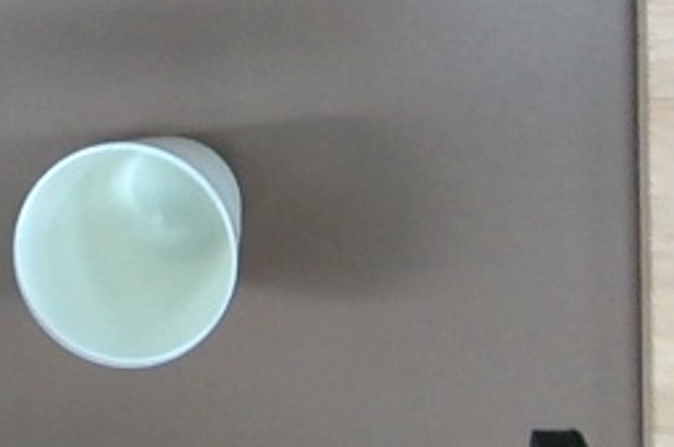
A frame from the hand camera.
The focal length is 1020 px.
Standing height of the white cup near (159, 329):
2.9 inches
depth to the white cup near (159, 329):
14.2 inches
